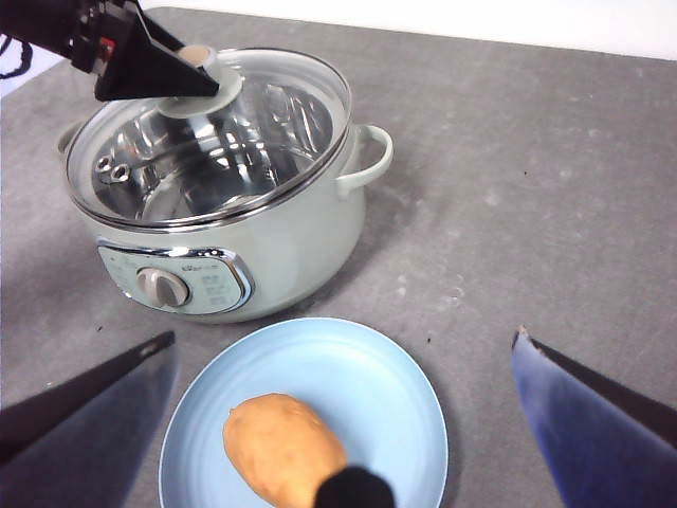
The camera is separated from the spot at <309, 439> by 30.6 centimeters.
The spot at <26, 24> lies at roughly 29.4 centimeters from the camera.
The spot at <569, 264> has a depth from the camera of 43.8 centimeters.
